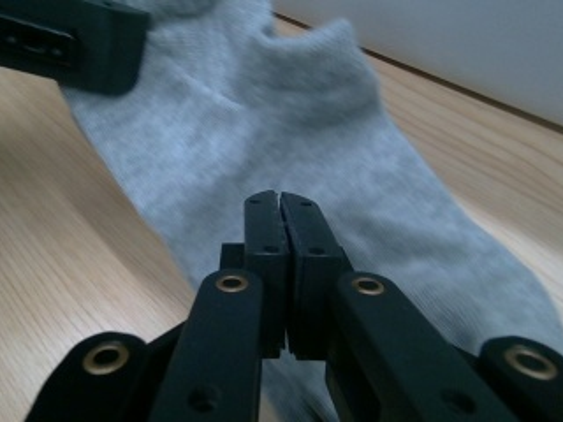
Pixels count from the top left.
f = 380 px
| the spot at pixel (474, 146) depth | 142mm |
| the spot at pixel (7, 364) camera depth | 115mm |
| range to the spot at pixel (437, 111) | 151mm |
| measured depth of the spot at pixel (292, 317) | 77mm |
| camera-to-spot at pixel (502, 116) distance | 147mm |
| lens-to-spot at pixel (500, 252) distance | 105mm |
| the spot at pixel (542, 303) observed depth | 100mm |
